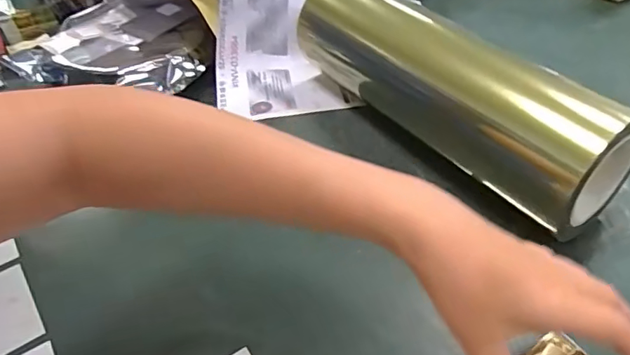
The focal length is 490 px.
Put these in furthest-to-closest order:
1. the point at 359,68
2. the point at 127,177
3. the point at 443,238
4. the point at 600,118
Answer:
the point at 359,68 > the point at 600,118 > the point at 127,177 > the point at 443,238

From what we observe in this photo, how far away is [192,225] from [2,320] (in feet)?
0.504

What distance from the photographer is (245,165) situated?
0.868 feet

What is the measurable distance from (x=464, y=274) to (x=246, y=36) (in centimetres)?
46.0

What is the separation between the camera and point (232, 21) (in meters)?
0.600

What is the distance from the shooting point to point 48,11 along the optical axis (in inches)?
29.64

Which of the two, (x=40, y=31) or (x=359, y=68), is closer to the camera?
(x=359, y=68)

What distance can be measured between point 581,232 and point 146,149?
35.6cm

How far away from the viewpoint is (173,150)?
0.266 meters

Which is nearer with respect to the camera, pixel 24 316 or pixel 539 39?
pixel 24 316

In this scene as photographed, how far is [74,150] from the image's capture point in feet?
0.855

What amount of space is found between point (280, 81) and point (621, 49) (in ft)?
1.564

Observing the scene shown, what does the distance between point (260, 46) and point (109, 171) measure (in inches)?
15.32

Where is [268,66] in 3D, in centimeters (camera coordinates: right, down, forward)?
(-5.8, -14.2, 62.9)

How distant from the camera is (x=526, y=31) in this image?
677 millimetres

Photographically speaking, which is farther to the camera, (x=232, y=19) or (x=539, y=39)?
(x=539, y=39)

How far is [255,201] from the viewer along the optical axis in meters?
0.275

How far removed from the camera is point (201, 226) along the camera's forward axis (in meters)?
0.421

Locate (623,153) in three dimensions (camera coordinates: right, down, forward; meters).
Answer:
(0.244, -0.018, 0.366)

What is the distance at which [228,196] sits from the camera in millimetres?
278

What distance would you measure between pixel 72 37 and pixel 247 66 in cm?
21.4

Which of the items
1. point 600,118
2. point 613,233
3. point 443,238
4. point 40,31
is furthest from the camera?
point 40,31

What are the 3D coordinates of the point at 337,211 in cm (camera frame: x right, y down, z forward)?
(1.2, 1.7, 25.4)
